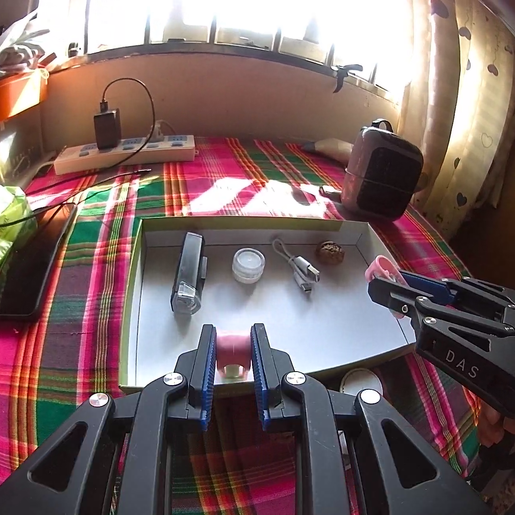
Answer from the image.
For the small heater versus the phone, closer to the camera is the phone.
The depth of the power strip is 0.34 m.
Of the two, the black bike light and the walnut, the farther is the walnut.
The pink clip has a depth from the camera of 0.11 m.
